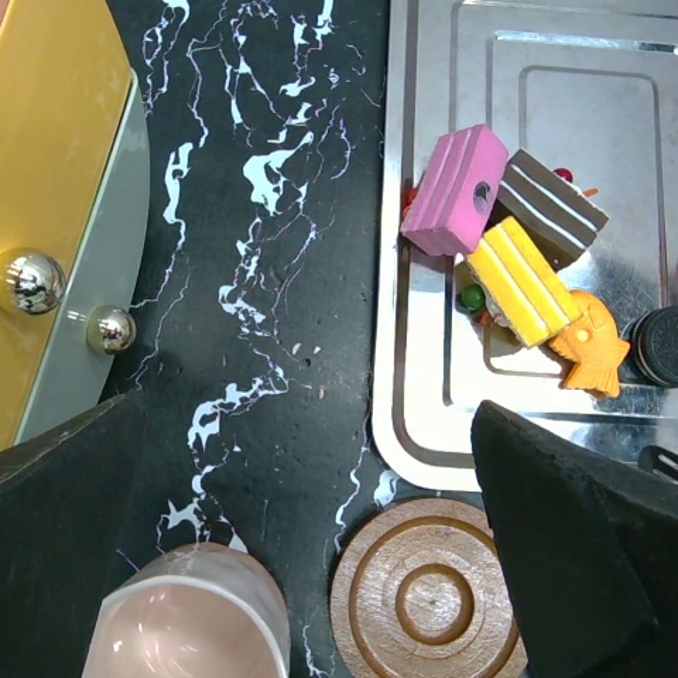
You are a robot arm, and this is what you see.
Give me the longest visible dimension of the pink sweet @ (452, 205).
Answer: 2.8 inches
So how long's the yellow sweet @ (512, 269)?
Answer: 2.5 inches
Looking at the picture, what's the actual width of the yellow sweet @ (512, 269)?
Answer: 1.3 inches
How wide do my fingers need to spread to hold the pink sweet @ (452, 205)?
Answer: 1.6 inches
